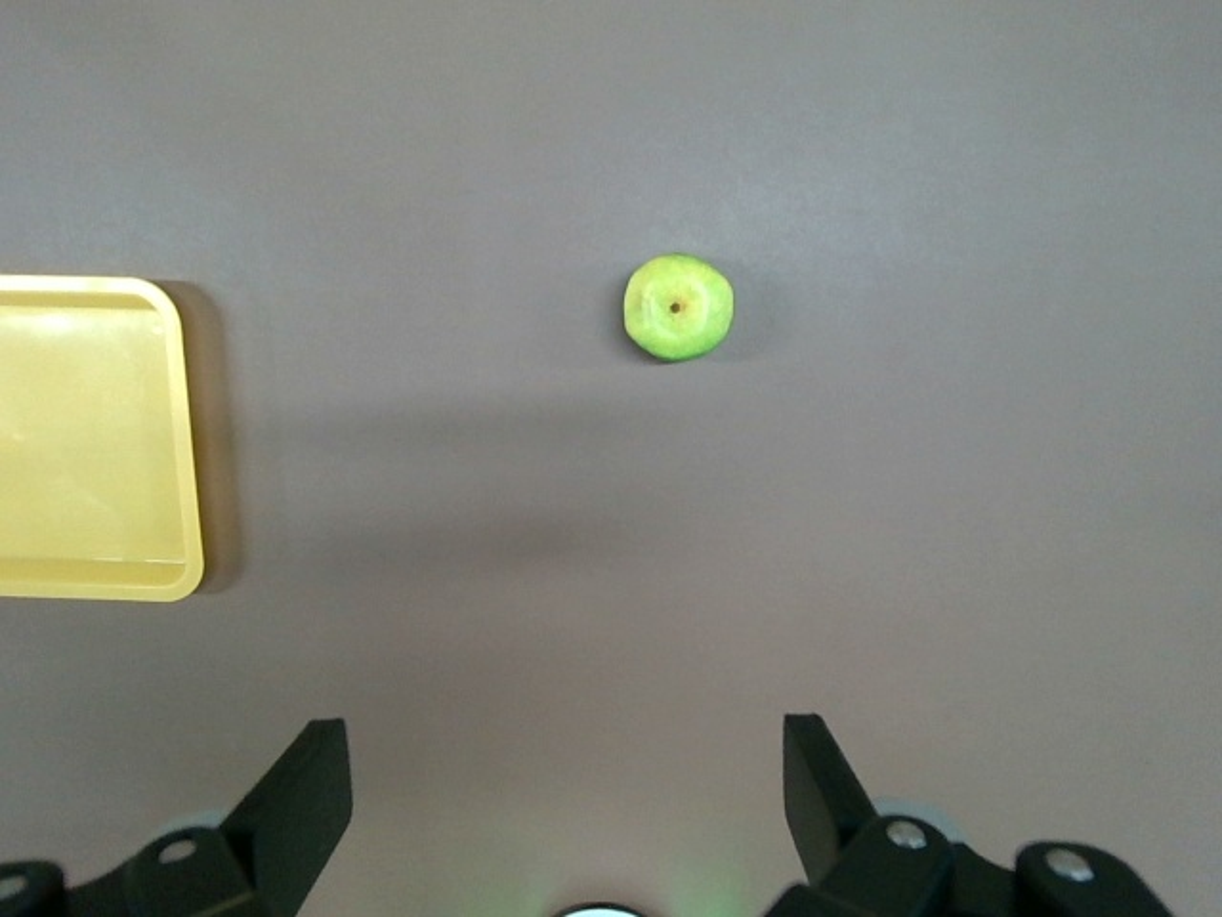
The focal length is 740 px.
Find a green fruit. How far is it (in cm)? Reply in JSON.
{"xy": [676, 300], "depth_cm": 50.2}
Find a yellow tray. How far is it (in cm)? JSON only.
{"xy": [100, 507], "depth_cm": 62.1}
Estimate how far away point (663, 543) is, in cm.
61.0
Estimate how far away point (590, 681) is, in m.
0.639
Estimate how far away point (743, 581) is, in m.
0.614
